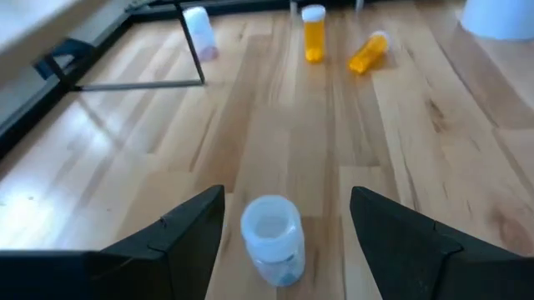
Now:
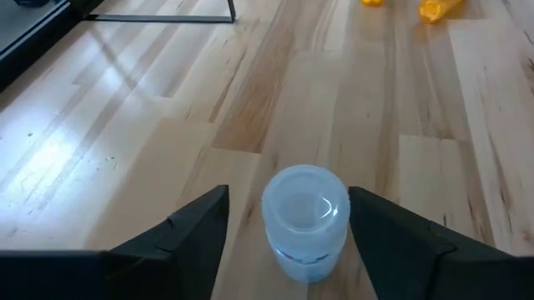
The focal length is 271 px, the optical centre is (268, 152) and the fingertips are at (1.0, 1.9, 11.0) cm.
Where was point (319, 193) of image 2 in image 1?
[281, 215]
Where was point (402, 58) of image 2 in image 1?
[339, 105]
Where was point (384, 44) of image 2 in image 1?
[325, 94]
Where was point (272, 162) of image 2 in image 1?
[242, 200]
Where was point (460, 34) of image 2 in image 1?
[381, 82]
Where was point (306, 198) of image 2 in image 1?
[272, 219]
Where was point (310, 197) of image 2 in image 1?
[275, 218]
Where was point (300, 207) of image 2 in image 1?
[268, 225]
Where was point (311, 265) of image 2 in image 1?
[283, 267]
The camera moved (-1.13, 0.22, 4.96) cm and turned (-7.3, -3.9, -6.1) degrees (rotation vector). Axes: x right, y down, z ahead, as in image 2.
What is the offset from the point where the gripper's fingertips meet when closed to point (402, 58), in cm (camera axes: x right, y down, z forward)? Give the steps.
Same point in image 1: (339, 105)
Lens distortion: small
Corrected for the turn = (339, 105) rotated by (7.3, 3.9, 6.1) degrees = (368, 76)
Shift in x = 368 - 402 = -34 px
Pixels from centre = 368 - 268 = 100 px
Depth = (focal length * move right - pixels from centre * move ahead) / shift = (271 * (-1.13) - 100 * 4.96) / (-34) = (-306.23 - 496) / (-34) = -802.23 / (-34) = 23.6 cm
Right of the camera = (x - centre x) * depth / focal length = (402 - 268) * 23.6 / 271 = 11.7 cm
Down from the camera = (y - centre y) * depth / focal length = (58 - 152) * 23.6 / 271 = -8.2 cm
From the fingertips = (right, down, depth) - fingertips = (11.7, -8.2, 23.6) - (1.0, 1.9, 11.0) = (10.7, -10.1, 12.6) cm
Between the fingers? no
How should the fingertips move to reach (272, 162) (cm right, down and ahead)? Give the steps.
Same point in image 1: (242, 200)
Lens distortion: small
Corrected for the turn = (242, 200) rotated by (7.3, 3.9, 6.1) degrees = (258, 163)
Shift in x = 258 - 272 = -14 px
Pixels from centre = 258 - 268 = -10 px
Depth = (focal length * move right - pixels from centre * move ahead) / shift = (271 * (-1.13) - (-10) * 4.96) / (-14) = (-306.23 - (-49.6)) / (-14) = -256.63 / (-14) = 18.3 cm
Right of the camera = (x - centre x) * depth / focal length = (272 - 268) * 18.3 / 271 = 0.3 cm
Down from the camera = (y - centre y) * depth / focal length = (162 - 152) * 18.3 / 271 = 0.7 cm
From the fingertips = (right, down, depth) - fingertips = (0.3, 0.7, 18.3) - (1.0, 1.9, 11.0) = (-0.7, -1.2, 7.3) cm
Between the fingers? no
